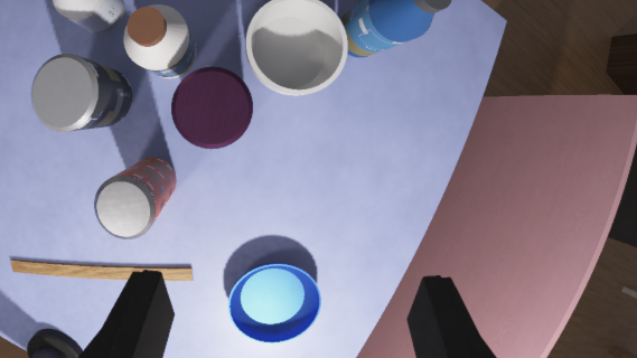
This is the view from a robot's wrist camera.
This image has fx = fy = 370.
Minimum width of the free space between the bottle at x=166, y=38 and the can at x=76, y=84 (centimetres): 2.8
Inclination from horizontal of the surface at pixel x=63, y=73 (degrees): 0
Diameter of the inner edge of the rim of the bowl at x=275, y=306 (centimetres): 10.7
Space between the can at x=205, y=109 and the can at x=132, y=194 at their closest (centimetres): 4.7
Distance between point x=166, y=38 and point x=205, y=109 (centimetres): 6.7
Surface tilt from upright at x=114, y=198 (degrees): 90
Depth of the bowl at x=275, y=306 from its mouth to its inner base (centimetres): 2.3
